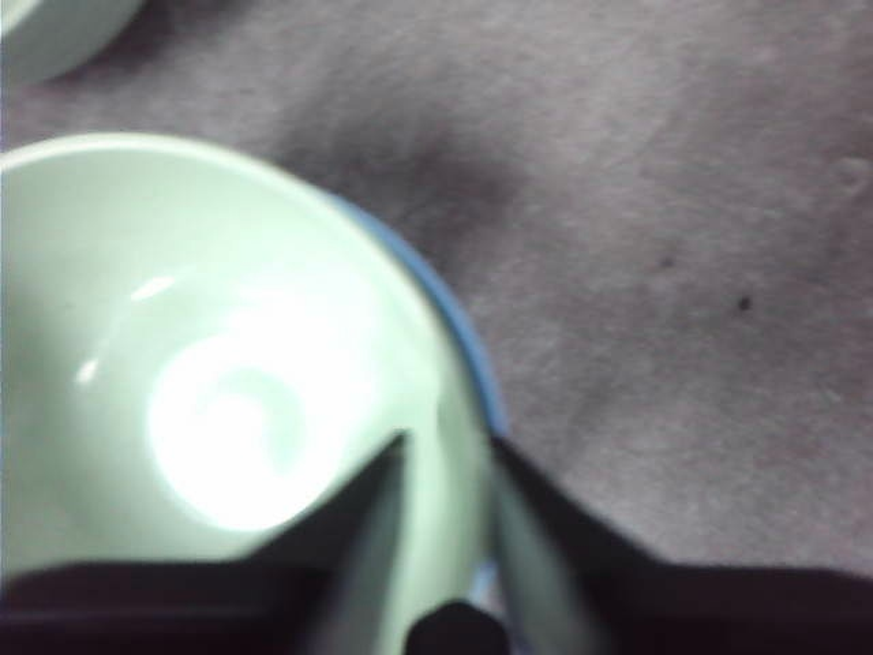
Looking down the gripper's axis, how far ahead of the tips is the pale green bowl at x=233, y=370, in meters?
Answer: 0.049 meters
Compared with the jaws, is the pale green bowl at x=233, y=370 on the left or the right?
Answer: Left
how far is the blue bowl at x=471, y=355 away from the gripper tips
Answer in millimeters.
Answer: 20 millimeters
